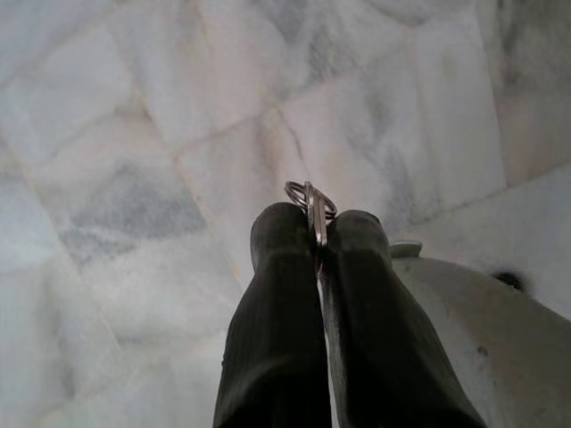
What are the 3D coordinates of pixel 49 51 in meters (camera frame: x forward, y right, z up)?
(0.636, -0.426, 0.288)

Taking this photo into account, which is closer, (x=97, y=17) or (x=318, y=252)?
(x=318, y=252)

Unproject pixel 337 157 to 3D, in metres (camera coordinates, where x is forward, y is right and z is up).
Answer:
(0.626, 0.086, 0.096)

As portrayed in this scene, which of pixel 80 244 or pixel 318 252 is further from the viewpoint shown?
pixel 80 244

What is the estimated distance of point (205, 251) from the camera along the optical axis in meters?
0.652

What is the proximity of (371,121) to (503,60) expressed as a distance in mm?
250

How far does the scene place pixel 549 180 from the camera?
616 millimetres

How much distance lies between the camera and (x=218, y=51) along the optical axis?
2.056 feet

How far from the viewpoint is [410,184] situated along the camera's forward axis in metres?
0.624

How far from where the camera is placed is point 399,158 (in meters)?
0.623

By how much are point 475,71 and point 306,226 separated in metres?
0.662

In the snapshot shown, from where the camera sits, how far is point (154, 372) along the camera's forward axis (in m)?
0.677

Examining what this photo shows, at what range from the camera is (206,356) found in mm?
668

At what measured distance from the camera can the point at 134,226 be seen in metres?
0.655

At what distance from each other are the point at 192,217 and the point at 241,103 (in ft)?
0.719

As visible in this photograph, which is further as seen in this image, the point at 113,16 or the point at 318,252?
the point at 113,16

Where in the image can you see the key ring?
[311,199]

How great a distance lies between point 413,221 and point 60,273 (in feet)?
2.152
